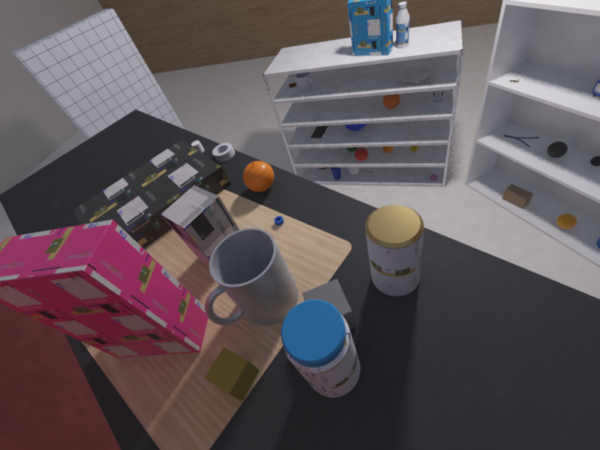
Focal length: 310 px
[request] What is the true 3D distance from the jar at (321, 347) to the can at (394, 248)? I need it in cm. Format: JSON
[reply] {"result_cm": 13.5}
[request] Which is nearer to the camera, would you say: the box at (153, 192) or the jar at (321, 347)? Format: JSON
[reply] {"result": "jar"}
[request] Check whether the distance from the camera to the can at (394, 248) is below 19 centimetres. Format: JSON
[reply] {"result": false}
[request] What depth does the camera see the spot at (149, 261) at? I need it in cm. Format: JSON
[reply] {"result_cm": 36.6}
